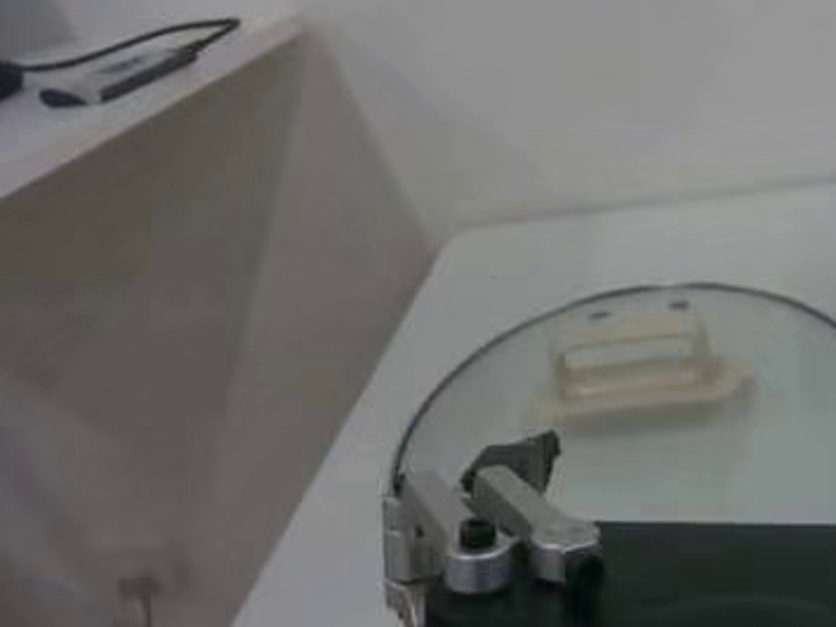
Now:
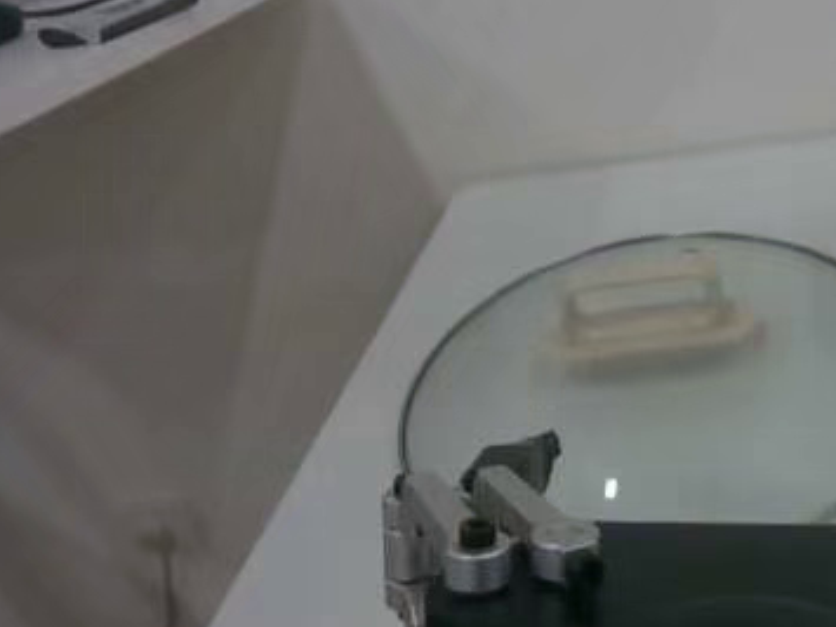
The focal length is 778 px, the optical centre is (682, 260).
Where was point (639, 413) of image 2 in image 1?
[627, 469]
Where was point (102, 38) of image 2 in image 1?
[102, 99]
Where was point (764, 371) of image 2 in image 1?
[751, 426]
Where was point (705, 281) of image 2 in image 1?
[692, 339]
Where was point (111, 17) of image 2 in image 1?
[111, 78]
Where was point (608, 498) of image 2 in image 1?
hidden
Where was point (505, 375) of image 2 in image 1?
[495, 429]
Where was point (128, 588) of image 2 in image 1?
out of view
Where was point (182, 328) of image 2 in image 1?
[172, 371]
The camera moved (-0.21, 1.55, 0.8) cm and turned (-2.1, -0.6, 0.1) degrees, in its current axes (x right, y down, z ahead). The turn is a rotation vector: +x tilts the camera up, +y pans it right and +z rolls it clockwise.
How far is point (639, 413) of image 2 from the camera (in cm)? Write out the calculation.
Same point in image 1: (627, 469)
Lens distortion: small
Corrected for the turn = (627, 469) rotated by (2.1, 0.6, -0.1) degrees = (636, 439)
Shift in y = 439 - 413 = 26 px
Pixels from centre = 439 - 260 = 179 px
Depth = (focal length * move down - pixels from centre * move ahead) / shift = (778 * 1.55 - 179 * 0.8) / 26 = (1205.9 - 143.2) / 26 = 1062.7 / 26 = 40.9 cm
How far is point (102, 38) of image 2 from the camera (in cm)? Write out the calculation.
Same point in image 1: (102, 99)
Lens distortion: small
Corrected for the turn = (102, 99) rotated by (2.1, 0.6, -0.1) degrees = (110, 71)
Shift in y = 71 - 38 = 33 px
Pixels from centre = 71 - 260 = -189 px
Depth = (focal length * move down - pixels from centre * move ahead) / shift = (778 * 1.55 - (-189) * 0.8) / 33 = (1205.9 - (-151.2)) / 33 = 1357.1 / 33 = 41.1 cm
